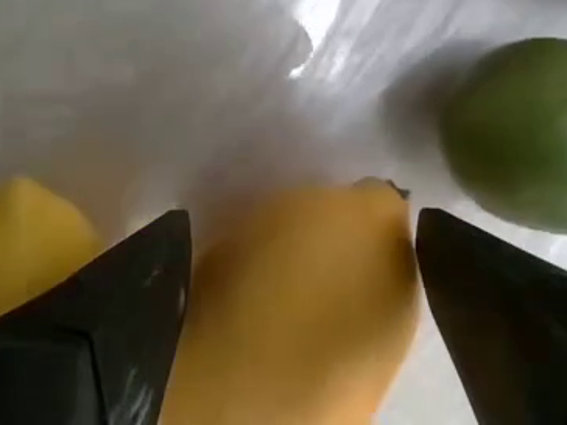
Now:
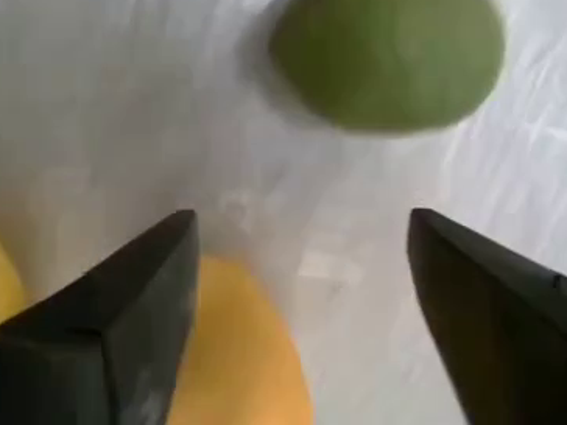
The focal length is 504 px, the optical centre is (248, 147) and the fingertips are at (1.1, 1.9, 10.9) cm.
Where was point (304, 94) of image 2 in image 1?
[453, 160]
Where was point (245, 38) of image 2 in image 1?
[396, 86]
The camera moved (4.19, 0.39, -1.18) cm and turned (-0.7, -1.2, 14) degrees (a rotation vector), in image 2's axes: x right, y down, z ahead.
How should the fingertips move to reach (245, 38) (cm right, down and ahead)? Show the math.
In image 1: (396, 86)
Lens distortion: small
Without the rotation = (396, 86) rotated by (0.7, 1.2, -14) degrees = (388, 44)
Disparity in x = 388 − 245 = 143 px
Pixels from centre = 388 − 248 = 140 px
Depth = (focal length × move right − pixels from centre × move ahead) ÷ disparity = (504 × 4.19 − 140 × (-1.18)) ÷ 143 = (2111.76 − (-165.2)) ÷ 143 = 2276.96 ÷ 143 = 15.9 cm
Right of the camera = (x − centre x) × depth ÷ focal length = (245 − 248) × 15.9 ÷ 504 = -0.1 cm
Down from the camera = (y − centre y) × depth ÷ focal length = (38 − 147) × 15.9 ÷ 504 = -3.4 cm
Offset = (right, down, depth) − fingertips = (-0.1, -3.4, 15.9) − (1.1, 1.9, 10.9) = (-1.2, -5.3, 5.0) cm
Between the fingers? no
